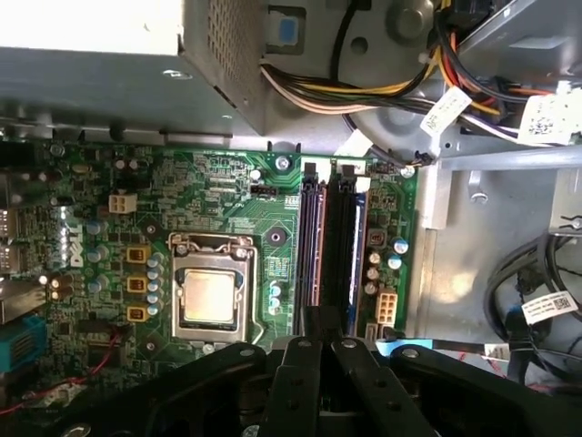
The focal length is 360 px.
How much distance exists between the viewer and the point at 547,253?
0.670 ft

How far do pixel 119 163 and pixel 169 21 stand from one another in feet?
0.503

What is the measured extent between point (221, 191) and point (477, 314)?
18.4cm

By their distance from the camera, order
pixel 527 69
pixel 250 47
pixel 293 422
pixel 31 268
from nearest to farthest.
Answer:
pixel 293 422 < pixel 250 47 < pixel 527 69 < pixel 31 268

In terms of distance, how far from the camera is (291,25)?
0.206m

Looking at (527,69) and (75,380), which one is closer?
(527,69)

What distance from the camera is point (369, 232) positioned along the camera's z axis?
0.674ft

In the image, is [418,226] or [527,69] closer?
[527,69]

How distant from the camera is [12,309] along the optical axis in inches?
7.85

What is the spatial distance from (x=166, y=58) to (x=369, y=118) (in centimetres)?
16.5

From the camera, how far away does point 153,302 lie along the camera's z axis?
0.700 ft

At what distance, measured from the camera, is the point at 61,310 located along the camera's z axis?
0.224m

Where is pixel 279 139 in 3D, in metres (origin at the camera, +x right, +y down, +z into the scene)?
(-0.007, -0.049, 0.216)

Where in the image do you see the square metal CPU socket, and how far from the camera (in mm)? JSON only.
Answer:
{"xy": [211, 297], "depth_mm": 215}

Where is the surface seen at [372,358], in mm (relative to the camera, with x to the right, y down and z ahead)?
(24, 41, 109)

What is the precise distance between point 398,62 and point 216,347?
0.666 ft

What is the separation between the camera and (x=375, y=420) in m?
0.074

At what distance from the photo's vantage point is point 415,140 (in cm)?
21.5
